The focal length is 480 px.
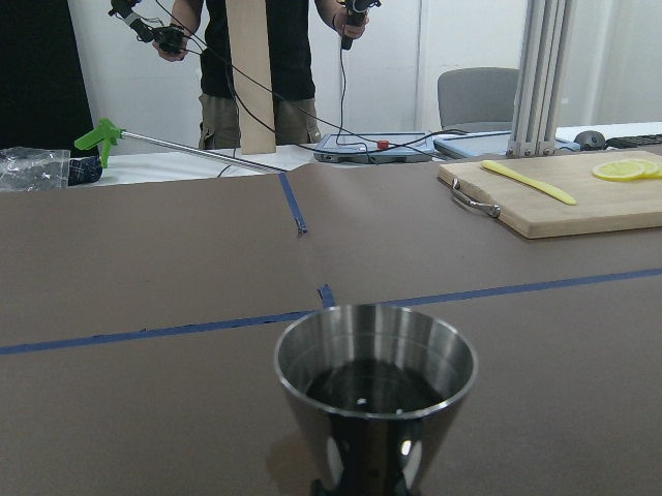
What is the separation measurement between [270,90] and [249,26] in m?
0.156

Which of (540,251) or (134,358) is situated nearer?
(134,358)

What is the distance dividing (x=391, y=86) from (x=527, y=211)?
228.7cm

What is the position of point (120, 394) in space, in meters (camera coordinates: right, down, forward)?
(-0.125, 0.085, 0.285)

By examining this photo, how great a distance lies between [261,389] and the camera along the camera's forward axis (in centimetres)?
28.6

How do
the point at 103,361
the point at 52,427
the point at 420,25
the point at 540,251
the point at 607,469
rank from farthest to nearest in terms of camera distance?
the point at 420,25, the point at 540,251, the point at 103,361, the point at 52,427, the point at 607,469

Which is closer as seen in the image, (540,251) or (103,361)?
(103,361)

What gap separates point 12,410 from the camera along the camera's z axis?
274mm

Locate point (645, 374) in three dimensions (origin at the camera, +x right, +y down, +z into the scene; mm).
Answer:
(189, 75, 288)

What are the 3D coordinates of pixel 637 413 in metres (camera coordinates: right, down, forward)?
(0.165, 0.088, 0.258)

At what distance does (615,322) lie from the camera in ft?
1.114

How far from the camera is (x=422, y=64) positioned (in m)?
2.584

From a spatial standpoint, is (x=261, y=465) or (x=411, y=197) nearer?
(x=261, y=465)

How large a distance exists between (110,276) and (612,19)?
8.945 feet

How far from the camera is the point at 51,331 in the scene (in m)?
0.348

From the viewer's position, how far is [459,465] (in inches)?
9.14

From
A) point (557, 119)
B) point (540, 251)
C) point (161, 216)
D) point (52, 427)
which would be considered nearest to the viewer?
point (52, 427)

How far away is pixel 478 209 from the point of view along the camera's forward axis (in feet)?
1.793

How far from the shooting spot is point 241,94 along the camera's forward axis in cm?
123.1

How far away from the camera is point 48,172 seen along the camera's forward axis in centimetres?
98.5

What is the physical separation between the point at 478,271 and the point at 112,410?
298mm

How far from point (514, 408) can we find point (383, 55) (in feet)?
8.353

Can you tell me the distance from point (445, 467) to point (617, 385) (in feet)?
0.407
